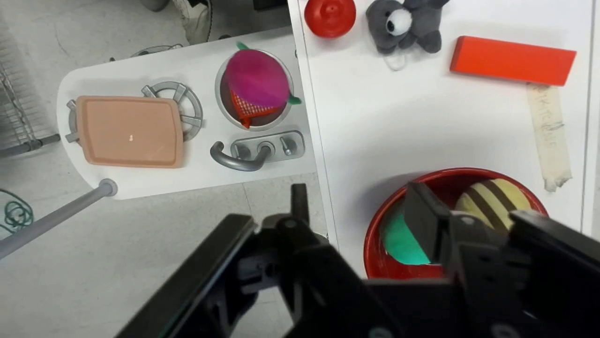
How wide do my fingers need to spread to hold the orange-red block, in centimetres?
3.0 cm
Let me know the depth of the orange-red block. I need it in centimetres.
29.4 cm
